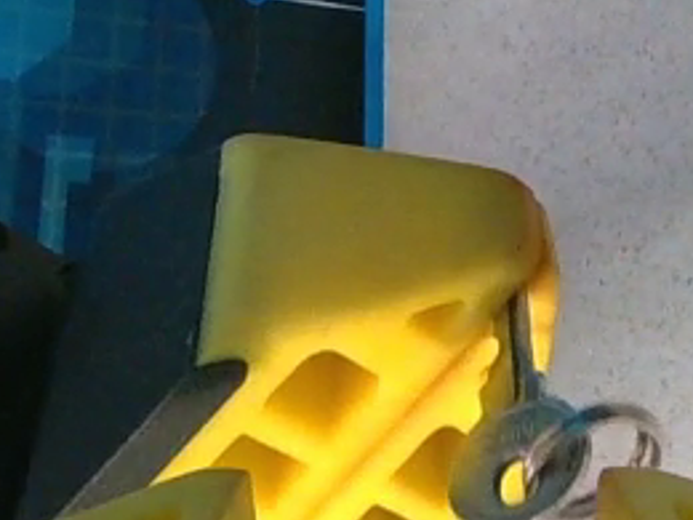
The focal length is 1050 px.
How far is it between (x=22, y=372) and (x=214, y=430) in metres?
0.053

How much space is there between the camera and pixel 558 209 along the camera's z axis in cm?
52.0

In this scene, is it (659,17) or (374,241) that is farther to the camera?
(659,17)

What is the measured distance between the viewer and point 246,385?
0.370 ft

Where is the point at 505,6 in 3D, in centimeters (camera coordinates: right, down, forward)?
(9.2, -14.7, 59.1)

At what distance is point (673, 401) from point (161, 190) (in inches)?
12.88

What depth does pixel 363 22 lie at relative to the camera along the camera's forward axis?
34.81 inches

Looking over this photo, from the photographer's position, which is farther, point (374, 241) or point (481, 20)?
point (481, 20)

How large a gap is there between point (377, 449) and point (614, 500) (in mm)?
41

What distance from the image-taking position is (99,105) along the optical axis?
806mm

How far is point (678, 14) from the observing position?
425 millimetres

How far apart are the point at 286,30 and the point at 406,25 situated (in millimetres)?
144

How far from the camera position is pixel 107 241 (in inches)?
5.84

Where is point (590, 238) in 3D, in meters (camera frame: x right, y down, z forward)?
(0.115, -0.010, 0.489)

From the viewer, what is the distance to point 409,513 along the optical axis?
131 millimetres

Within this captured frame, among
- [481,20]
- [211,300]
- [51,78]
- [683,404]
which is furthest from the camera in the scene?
[51,78]

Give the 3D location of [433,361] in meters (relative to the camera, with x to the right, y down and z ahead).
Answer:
(0.010, 0.011, 0.118)

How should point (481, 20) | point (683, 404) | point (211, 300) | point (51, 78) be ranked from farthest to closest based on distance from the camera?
point (51, 78), point (481, 20), point (683, 404), point (211, 300)

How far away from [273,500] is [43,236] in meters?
0.693

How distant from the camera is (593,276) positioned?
1.591 feet

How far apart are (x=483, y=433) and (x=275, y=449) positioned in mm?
25

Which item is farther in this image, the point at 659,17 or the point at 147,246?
the point at 659,17

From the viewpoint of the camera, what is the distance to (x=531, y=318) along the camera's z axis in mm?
120
